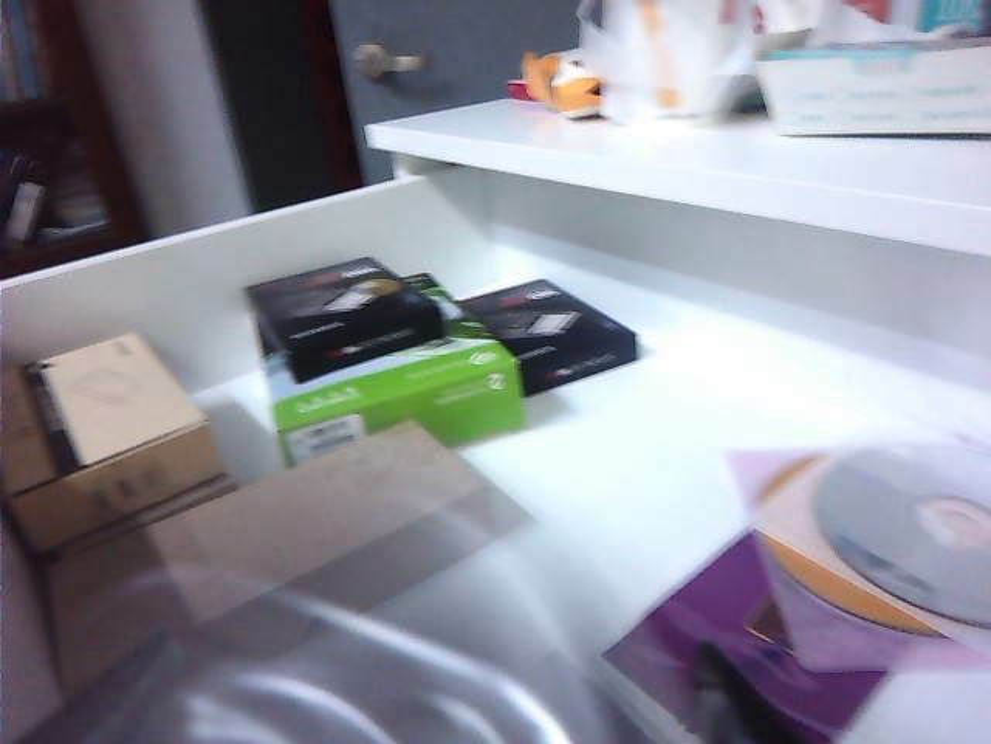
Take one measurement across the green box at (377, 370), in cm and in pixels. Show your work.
Actual size ≈ 14.1 cm
Opposite edges: (270, 391), (503, 346)
Apparent size = √((503 - 270)² + (391 - 346)²) = 237 px
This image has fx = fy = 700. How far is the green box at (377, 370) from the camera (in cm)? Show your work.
Distance from the camera = focal length · actual size / apparent size = 700 · 14.1 / 237 = 41.6 cm
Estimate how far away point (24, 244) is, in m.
1.776
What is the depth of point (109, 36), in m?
1.804
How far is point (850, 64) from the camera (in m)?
0.352
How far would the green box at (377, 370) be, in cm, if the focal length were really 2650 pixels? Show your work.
Distance from the camera = focal length · actual size / apparent size = 2650 · 14.1 / 237 = 157.7 cm
